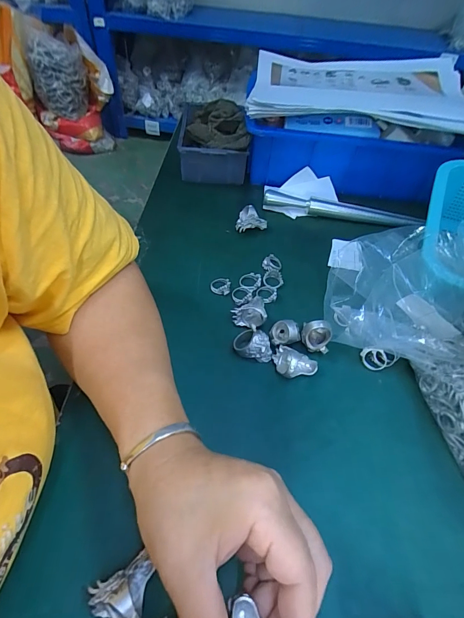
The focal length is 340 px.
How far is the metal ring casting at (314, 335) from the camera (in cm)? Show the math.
Opposite edges: (316, 320), (316, 352)
Real span ≈ 3.0 cm
Apparent span = 352 - 320 = 32 px
Depth = focal length × real span / apparent span = 340 × 3.0 / 32 = 31.9 cm
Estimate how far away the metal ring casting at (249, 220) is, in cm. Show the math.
Opposite edges: (235, 223), (267, 223)
Real span ≈ 3.9 cm
Apparent span = 267 - 235 = 32 px
Depth = focal length × real span / apparent span = 340 × 3.9 / 32 = 41.4 cm
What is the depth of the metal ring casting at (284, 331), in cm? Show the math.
Opposite edges: (269, 334), (300, 334)
Real span ≈ 3.0 cm
Apparent span = 300 - 269 = 31 px
Depth = focal length × real span / apparent span = 340 × 3.0 / 31 = 32.9 cm
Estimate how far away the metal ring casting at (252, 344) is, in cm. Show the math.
Opposite edges: (232, 346), (270, 346)
Real span ≈ 3.5 cm
Apparent span = 270 - 232 = 38 px
Depth = focal length × real span / apparent span = 340 × 3.5 / 38 = 31.3 cm
